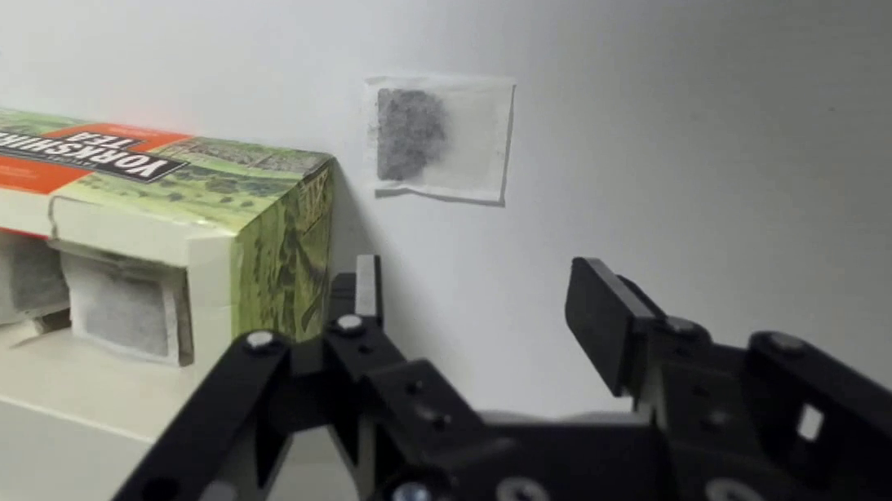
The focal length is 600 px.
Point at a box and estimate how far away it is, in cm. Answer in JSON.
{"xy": [206, 208], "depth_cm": 25.4}
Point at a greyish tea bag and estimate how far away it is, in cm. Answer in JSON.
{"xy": [6, 273], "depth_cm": 34.7}
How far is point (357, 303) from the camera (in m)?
0.139
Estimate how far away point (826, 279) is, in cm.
30.2
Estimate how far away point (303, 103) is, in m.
0.336
